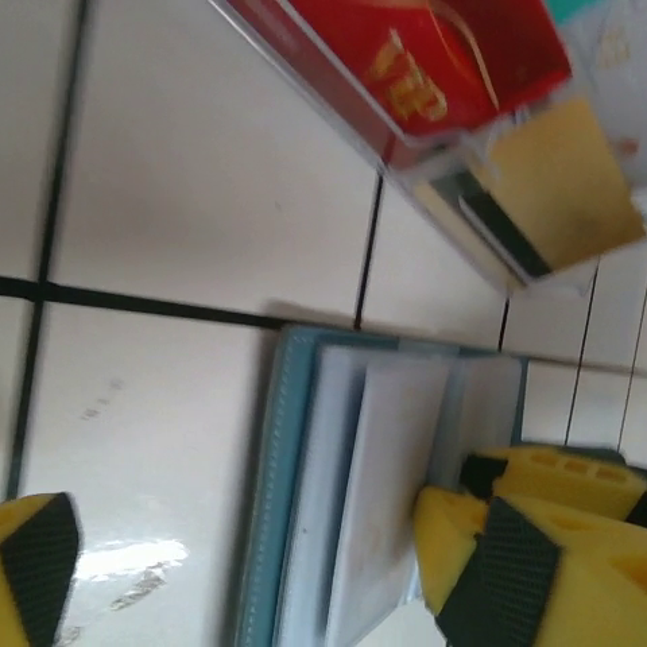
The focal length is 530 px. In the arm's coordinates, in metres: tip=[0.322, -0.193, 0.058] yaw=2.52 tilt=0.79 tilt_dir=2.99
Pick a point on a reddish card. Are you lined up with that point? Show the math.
Reddish card: pixel (423, 55)
Where the gripper would land if lowered straight down: (147, 447)
Gap right in the image ≈ 0.065 m
Gap up in the image ≈ 0.097 m
Image right, in the arm's axes = (cos(yaw), sin(yaw)) = (cos(2.52), sin(2.52)) = (-0.813, 0.582)
Image up, in the arm's axes = (-sin(yaw), cos(yaw)) = (-0.582, -0.813)
Move = gap right · image right + gap up · image up = 0.065 · (-0.813, 0.582) + 0.097 · (-0.582, -0.813) = (-0.109, -0.041) m
Target = tip + move = (0.322, -0.193) + (-0.109, -0.041) = (0.213, -0.234) m
Distance to move = √((-0.109)² + (-0.041)²) = 0.116 m
Lined up (within 0.02 m)? 0.116 ≥ 0.02, so no
